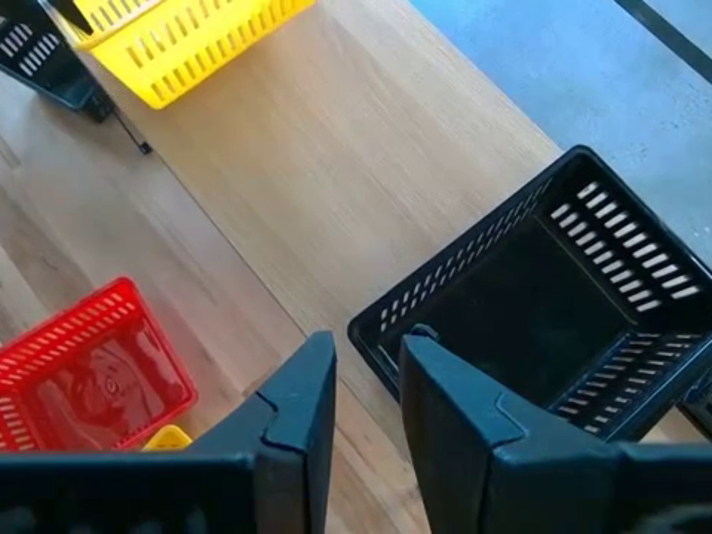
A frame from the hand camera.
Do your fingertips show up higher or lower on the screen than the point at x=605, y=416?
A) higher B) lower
A) higher
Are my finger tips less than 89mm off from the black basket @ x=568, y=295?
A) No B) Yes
A) No
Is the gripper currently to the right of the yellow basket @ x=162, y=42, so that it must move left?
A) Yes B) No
A) Yes
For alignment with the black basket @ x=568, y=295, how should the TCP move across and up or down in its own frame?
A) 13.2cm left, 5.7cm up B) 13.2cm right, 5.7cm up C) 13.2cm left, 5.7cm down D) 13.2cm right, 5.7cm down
D) 13.2cm right, 5.7cm down
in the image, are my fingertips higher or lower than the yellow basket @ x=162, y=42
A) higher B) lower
B) lower
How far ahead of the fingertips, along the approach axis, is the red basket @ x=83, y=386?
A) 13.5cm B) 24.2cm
B) 24.2cm
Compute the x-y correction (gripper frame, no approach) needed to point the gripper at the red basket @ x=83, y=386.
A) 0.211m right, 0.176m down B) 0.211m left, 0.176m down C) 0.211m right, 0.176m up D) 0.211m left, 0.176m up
B) 0.211m left, 0.176m down
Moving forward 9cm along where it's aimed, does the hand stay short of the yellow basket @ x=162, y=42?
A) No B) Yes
B) Yes
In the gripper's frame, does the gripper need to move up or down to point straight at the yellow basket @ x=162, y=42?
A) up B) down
A) up
